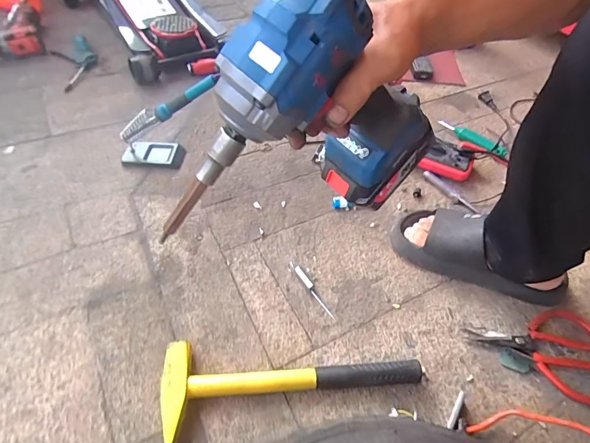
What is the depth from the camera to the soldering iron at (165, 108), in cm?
64.4
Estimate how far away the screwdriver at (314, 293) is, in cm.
55.2
